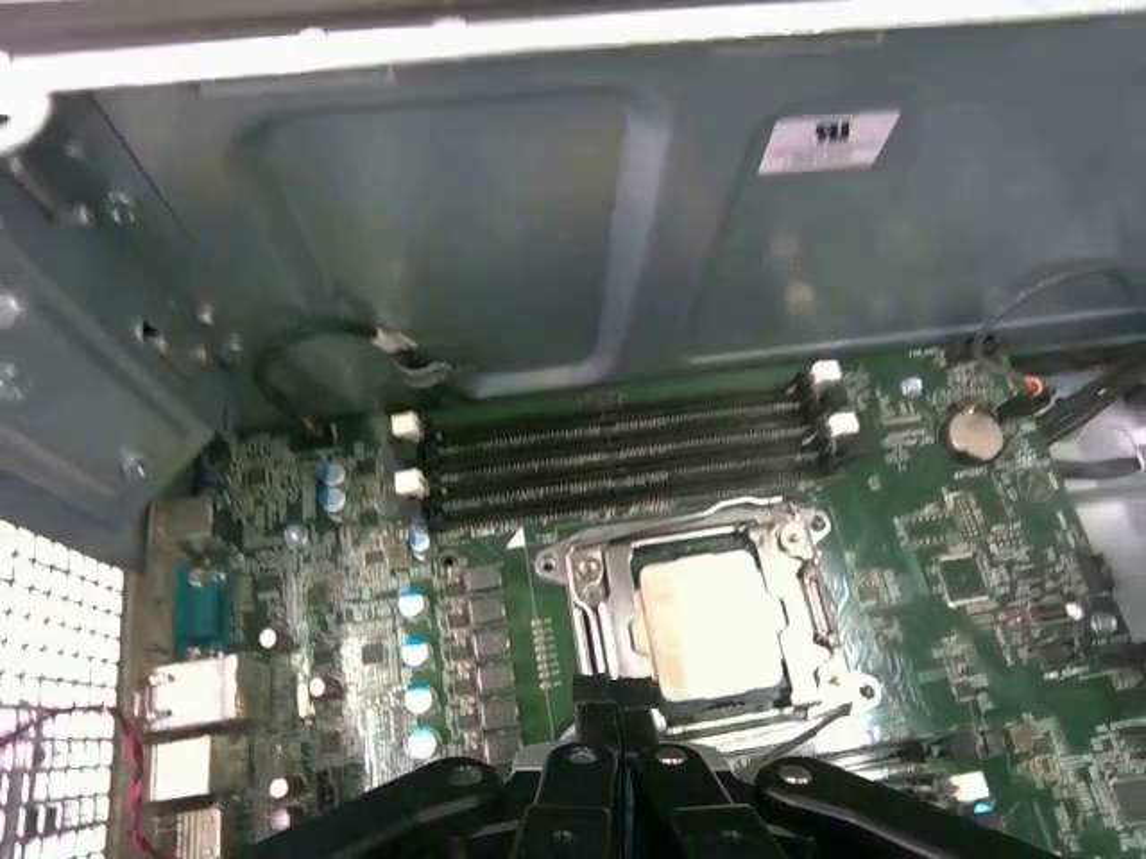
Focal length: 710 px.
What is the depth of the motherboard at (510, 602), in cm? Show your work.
Real size ≈ 31.1 cm
Edge pixels: (172, 603), (1116, 601)
Size in pixels = √((1116 - 172)² + (603 - 601)²) = 944 px
Distance = focal length × real size / size in pixels = 710 × 31.1 / 944 = 23.4 cm
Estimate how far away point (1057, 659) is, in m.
0.233
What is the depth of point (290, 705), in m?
0.218
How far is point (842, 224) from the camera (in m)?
0.200
